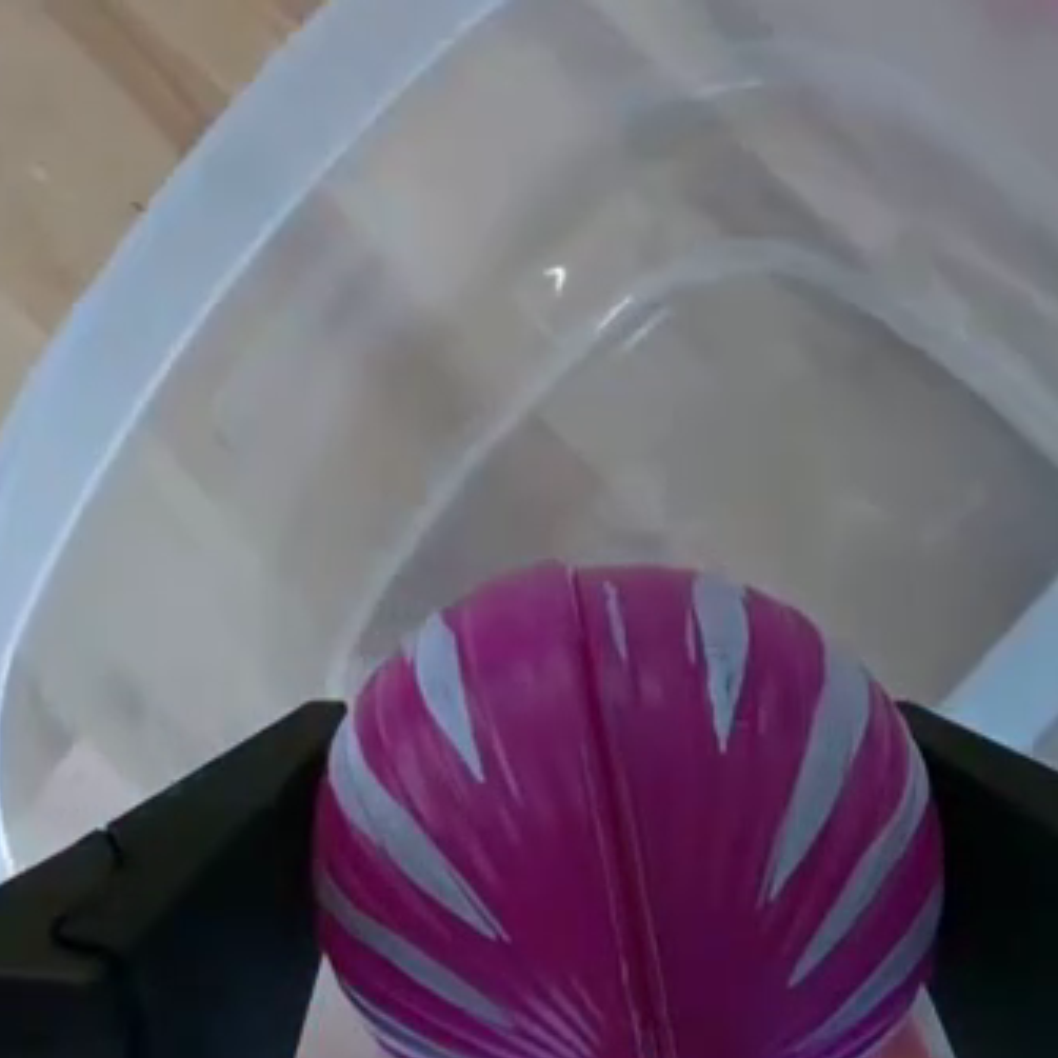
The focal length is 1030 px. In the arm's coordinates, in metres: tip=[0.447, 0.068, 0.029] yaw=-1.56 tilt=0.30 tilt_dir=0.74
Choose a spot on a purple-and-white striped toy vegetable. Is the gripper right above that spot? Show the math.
Purple-and-white striped toy vegetable: at (630, 841)
Where the gripper would land: (630, 756)
Gap right in the picture ~ 0.004 m
Gap up in the picture ~ 0.005 m, after correcting for the viewing angle (in raw pixels, the point is below the landing spot)
Picture right, in the arm's axes = (cos(yaw), sin(yaw)) = (cos(-1.56), sin(-1.56)) = (0.011, -1.000)
Picture up, in the arm's axes = (-sin(yaw), cos(yaw)) = (1.000, 0.011)
Move = gap right * picture right + gap up * picture up = 0.004 * (0.011, -1.000) + 0.005 * (1.000, 0.011) = (0.005, -0.004) m
Goal = tip + move = (0.447, 0.068) + (0.005, -0.004) = (0.452, 0.064) m
Distance to move = sqrt(0.005**2 + (-0.004)**2) = 0.006 m
Lined up (within 0.02 m)? 0.006 < 0.02, so yes
